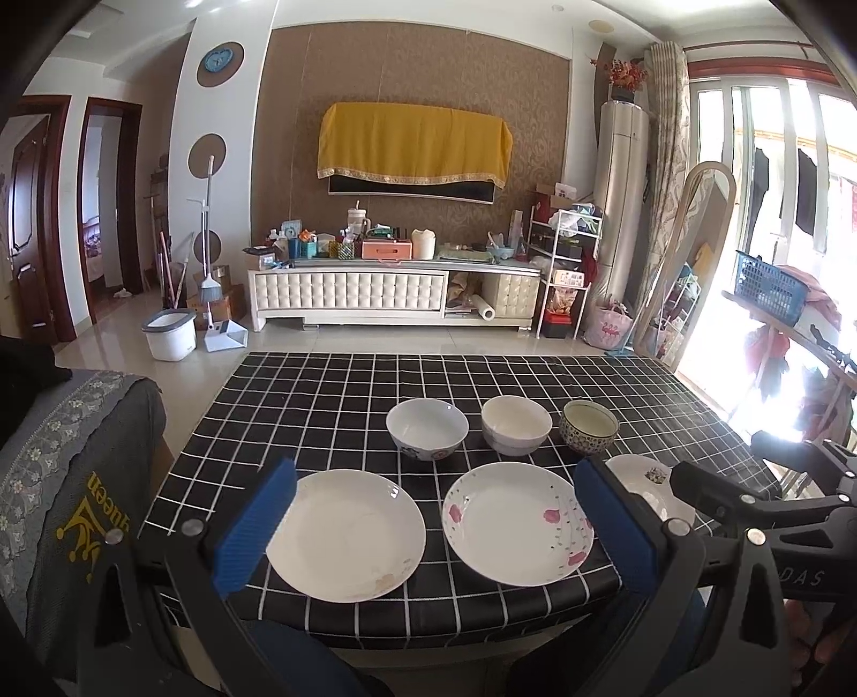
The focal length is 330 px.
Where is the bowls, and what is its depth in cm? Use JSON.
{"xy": [427, 427], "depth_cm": 49.9}
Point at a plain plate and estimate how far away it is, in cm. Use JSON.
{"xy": [348, 531], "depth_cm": 33.6}
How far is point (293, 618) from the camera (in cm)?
23.1
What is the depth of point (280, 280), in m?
1.662
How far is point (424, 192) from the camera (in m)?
1.844
